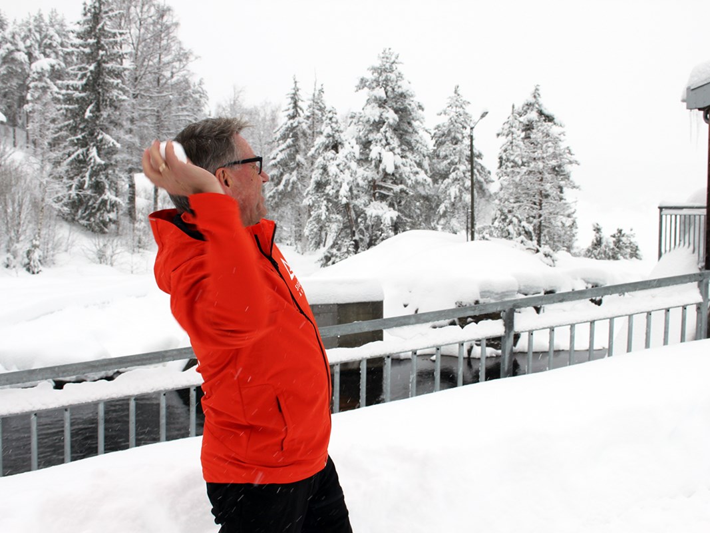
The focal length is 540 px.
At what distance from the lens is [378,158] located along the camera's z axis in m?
29.0

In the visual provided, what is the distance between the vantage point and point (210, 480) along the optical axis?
1624mm

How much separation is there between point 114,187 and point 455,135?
2240 centimetres

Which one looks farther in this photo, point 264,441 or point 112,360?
point 112,360

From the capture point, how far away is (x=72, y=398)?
279 centimetres

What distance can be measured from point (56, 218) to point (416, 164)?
2013 centimetres

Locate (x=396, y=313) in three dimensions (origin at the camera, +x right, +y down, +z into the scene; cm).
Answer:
(86, 96, 1104)

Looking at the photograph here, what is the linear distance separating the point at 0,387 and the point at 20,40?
2395 inches

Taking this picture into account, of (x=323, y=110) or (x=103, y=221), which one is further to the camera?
(x=323, y=110)

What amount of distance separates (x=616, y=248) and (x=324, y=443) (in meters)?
40.7

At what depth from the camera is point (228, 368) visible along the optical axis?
1453mm

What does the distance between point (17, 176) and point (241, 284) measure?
3200cm

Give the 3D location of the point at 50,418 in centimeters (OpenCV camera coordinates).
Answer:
(-402, 200, 722)

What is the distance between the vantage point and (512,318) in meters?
4.13

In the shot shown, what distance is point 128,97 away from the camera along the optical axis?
3222 centimetres

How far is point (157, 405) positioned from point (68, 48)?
104ft

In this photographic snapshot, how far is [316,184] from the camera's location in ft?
98.7

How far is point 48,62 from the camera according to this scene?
40435 millimetres

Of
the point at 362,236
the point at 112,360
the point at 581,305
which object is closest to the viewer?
the point at 112,360

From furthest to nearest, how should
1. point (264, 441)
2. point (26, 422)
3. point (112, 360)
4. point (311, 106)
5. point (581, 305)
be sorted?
point (311, 106)
point (581, 305)
point (26, 422)
point (112, 360)
point (264, 441)

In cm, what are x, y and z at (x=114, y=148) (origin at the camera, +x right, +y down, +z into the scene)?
(-1390, -682, 3156)

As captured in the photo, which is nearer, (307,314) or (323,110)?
(307,314)

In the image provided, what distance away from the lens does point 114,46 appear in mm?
31371
